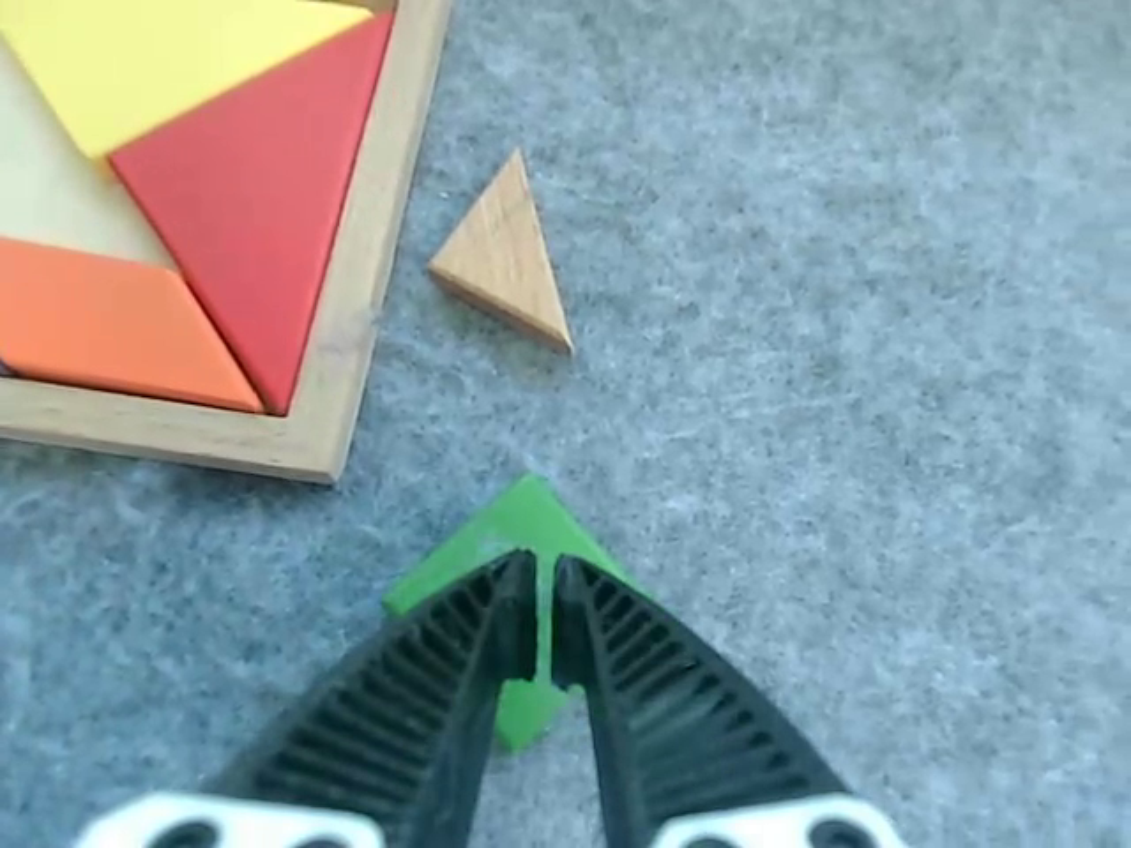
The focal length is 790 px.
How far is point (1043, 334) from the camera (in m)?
0.173
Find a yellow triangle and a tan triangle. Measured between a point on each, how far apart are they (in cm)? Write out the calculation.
Yellow triangle: pixel (119, 66), depth ≈ 16.7 cm
Tan triangle: pixel (492, 264), depth ≈ 16.0 cm
Gap in the image plane ≈ 9.0 cm
Depth gap = 16.7 - 16.0 = 0.7 cm
Straight-line distance = √(gap in the image plane² + depth gap²) = √(9.0² + 0.7²) = 9.0 cm
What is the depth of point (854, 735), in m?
0.146
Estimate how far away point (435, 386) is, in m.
0.161
